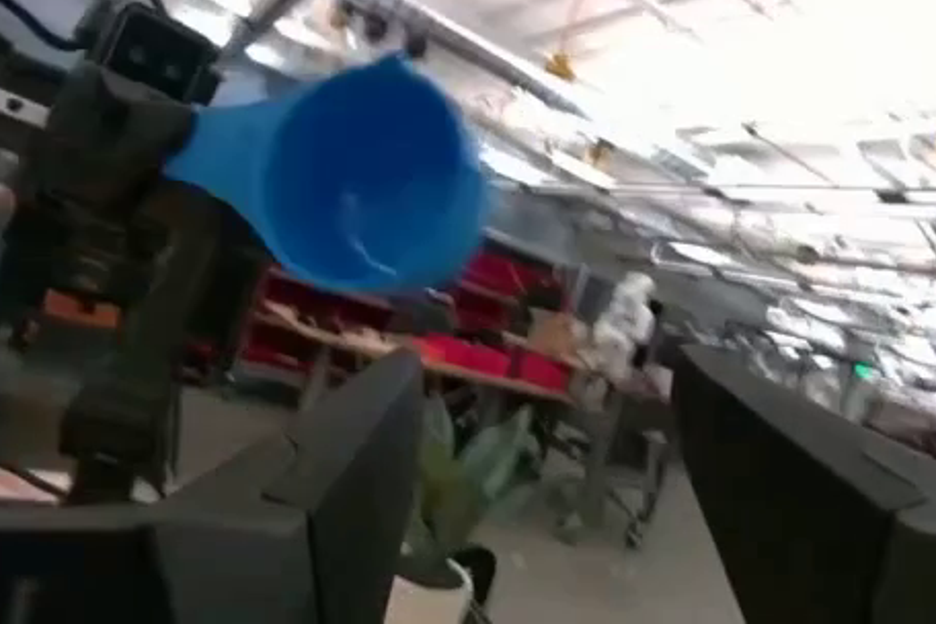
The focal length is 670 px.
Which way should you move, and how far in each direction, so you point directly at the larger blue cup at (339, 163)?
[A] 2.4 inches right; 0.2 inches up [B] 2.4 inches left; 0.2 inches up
B
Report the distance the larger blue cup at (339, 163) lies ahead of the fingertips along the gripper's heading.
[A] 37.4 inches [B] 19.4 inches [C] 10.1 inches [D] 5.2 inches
D
